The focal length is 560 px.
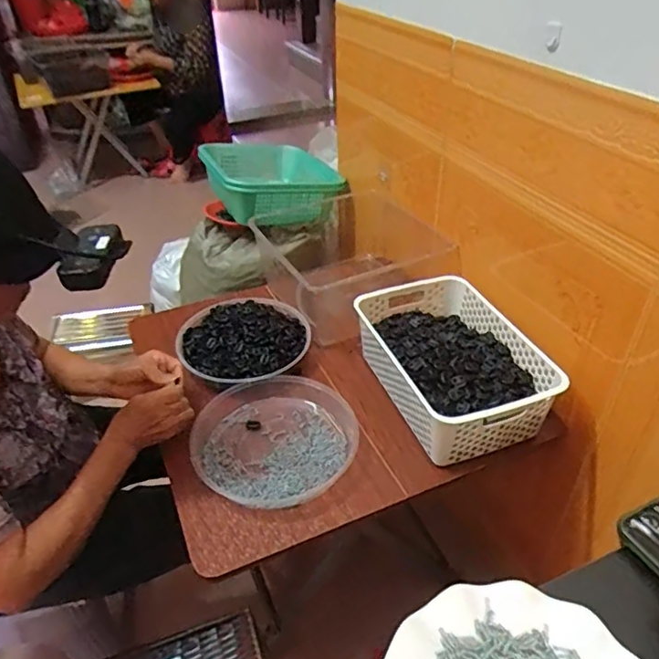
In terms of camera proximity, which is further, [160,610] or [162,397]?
[160,610]

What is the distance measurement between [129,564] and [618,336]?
812mm

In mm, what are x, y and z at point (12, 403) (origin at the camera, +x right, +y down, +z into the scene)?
(-426, 100, 755)

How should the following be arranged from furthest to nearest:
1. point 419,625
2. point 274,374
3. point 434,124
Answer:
point 434,124
point 274,374
point 419,625

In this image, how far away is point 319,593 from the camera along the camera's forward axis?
104.0 cm

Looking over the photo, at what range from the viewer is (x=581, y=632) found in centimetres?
39.6

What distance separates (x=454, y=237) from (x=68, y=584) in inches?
33.37

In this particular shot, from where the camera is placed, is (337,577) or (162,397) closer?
(162,397)

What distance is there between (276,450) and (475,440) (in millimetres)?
283

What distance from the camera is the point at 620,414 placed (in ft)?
2.466

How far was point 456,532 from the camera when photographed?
3.809 ft

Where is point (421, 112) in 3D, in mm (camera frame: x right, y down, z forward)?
(168, -398, 1037)

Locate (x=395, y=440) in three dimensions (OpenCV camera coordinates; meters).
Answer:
(0.099, 0.166, 0.842)

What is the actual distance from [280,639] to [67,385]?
0.601m

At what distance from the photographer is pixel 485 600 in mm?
415

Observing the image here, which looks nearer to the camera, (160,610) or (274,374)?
(274,374)

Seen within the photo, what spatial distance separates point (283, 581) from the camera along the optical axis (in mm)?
1038

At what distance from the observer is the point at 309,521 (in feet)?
2.408

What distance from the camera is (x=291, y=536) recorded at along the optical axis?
28.48 inches

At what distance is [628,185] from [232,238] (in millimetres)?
954

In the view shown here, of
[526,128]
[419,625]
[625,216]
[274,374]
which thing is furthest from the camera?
[274,374]

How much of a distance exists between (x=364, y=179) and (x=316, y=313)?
0.551 meters

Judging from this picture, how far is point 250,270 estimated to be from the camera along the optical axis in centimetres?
140.1
